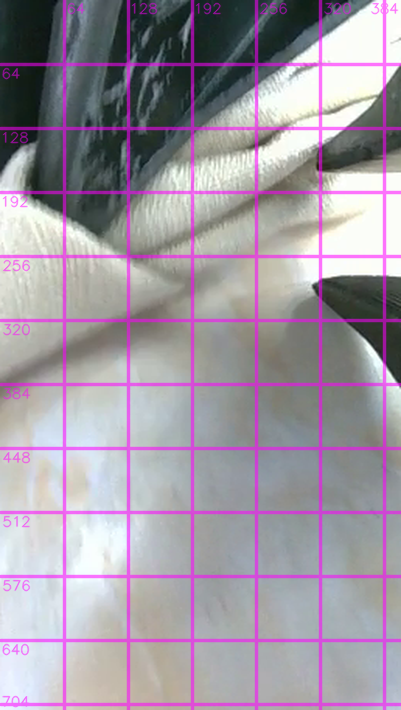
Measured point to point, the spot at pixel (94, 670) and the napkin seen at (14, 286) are 49 mm apart.
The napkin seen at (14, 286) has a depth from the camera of 95 mm.
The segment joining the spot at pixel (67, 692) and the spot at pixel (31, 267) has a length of 52 mm.
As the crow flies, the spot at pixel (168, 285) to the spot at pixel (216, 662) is 62 mm.
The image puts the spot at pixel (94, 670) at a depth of 89 mm.
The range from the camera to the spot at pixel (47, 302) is 101 mm.
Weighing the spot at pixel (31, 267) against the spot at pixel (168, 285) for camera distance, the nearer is the spot at pixel (31, 267).
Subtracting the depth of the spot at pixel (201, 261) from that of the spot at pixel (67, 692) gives -54 mm.
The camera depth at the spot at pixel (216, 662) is 94 mm.
